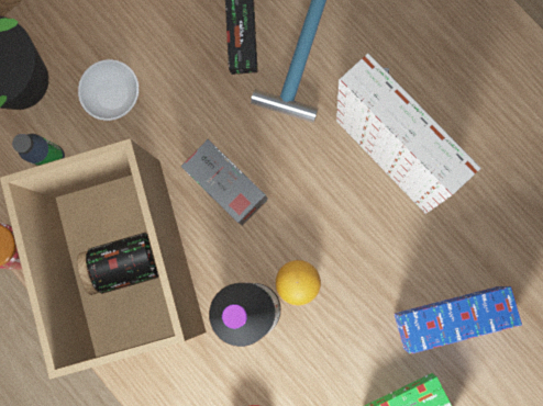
Q: If I'm looking through this camera, how far away is the box at [401, 135]?
A: Roughly 1.12 meters from the viewpoint.
Q: Estimate how far the jar at [117, 264] lies from the bottle at [36, 149] in the physical scene.
A: It comes to 0.22 meters.
Q: Point [234, 296] vs the jar at [117, 264]: is the first one nearer the camera? Write 1 for yes and 0 for no.
A: 1
Q: distance between the box at [401, 135] and point [106, 87]?
A: ~0.57 meters
